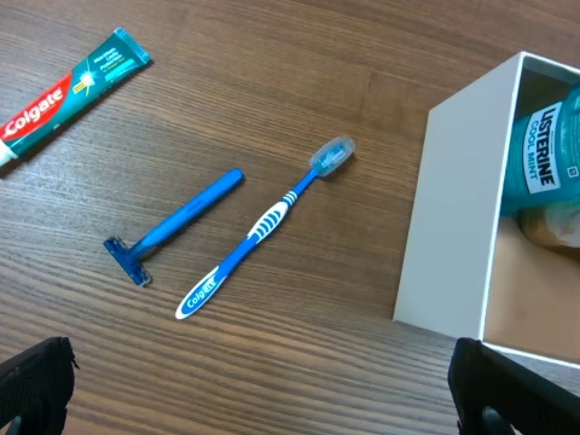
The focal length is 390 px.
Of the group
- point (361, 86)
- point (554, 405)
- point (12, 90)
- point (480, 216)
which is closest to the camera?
point (554, 405)

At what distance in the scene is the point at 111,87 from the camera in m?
0.291

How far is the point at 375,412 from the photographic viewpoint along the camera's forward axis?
1.019 ft

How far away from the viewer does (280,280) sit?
0.305m

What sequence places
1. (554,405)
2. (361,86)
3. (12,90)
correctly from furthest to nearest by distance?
(361,86)
(12,90)
(554,405)

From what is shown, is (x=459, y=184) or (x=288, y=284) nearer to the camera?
(x=459, y=184)

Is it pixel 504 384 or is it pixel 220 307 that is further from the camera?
pixel 220 307

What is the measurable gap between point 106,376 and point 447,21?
41.4cm

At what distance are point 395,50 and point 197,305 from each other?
0.903 feet

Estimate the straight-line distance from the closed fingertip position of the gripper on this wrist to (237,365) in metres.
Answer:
0.213

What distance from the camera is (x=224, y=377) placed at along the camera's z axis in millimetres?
287

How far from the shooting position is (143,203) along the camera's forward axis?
0.944 ft

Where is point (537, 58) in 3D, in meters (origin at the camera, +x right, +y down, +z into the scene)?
(0.154, -0.099, 0.254)

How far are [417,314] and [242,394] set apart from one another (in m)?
0.141

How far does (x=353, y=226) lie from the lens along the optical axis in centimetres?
32.4

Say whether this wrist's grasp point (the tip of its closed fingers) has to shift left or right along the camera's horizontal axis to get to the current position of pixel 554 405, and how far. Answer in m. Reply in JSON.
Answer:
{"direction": "right", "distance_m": 0.050}

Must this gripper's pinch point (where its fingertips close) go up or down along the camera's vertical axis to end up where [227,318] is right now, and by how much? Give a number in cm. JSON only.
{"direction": "down", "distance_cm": 4.2}

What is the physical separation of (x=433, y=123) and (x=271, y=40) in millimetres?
153

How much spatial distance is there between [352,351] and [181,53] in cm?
27.2

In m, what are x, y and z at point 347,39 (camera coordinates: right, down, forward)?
(0.049, -0.154, 0.343)

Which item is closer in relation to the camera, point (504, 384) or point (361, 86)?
point (504, 384)

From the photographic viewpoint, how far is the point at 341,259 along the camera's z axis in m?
0.319

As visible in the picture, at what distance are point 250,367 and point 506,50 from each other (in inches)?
14.46

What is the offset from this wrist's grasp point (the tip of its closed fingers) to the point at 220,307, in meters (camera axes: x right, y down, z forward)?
(-0.045, 0.034, 0.198)

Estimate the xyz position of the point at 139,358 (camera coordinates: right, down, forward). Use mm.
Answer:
(-109, 102, 275)

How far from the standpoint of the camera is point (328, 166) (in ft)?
1.004

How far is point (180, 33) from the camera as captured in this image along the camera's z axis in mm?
310
